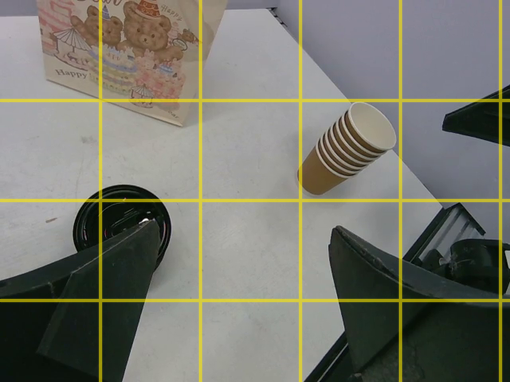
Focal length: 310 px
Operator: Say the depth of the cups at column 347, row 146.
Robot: 46 centimeters
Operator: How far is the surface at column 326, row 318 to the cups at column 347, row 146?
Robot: 26 centimeters
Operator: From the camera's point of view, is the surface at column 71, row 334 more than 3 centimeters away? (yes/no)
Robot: Yes
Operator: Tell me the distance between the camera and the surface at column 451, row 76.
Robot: 68 centimeters
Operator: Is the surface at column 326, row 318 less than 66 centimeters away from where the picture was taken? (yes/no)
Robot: Yes
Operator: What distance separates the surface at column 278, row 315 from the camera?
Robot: 43 centimeters
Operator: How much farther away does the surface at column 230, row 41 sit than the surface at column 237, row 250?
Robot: 25 centimeters
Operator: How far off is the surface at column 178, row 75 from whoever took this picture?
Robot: 44 centimeters
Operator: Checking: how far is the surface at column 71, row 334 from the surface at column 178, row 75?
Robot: 42 centimeters
